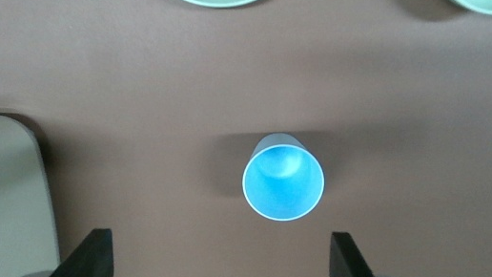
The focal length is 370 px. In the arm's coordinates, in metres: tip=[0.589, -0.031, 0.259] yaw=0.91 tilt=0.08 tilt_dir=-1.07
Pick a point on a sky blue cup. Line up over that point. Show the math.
Sky blue cup: at (283, 179)
Going straight down, the gripper lands at: (243, 128)
Offset right in the picture ~ 0.045 m
Offset up in the picture ~ -0.060 m
Picture right, in the arm's axes = (cos(yaw), sin(yaw)) = (cos(0.91), sin(0.91)) = (0.614, 0.790)
Picture up, in the arm's axes = (-sin(yaw), cos(yaw)) = (-0.790, 0.614)
Move = offset right * picture right + offset up * picture up = 0.045 * (0.614, 0.790) + (-0.060) * (-0.790, 0.614) = (0.075, -0.001) m
Goal = tip + move = (0.589, -0.031) + (0.075, -0.001) = (0.664, -0.032) m
Length of the move = sqrt(0.075**2 + (-0.001)**2) = 0.075 m
Lined up already (within 0.02 m)? 0.075 >= 0.02, so no
